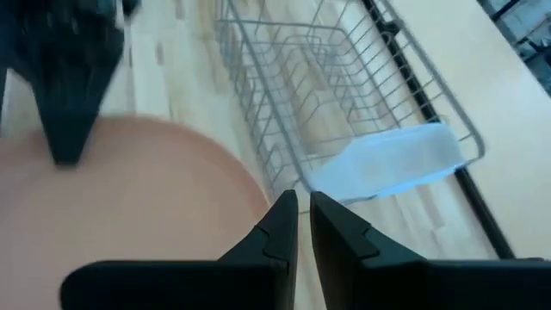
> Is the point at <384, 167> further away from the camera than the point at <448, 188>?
no
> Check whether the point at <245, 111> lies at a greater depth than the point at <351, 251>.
yes
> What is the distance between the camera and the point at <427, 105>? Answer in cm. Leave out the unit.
63.9
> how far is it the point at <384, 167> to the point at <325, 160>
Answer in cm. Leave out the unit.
16.7
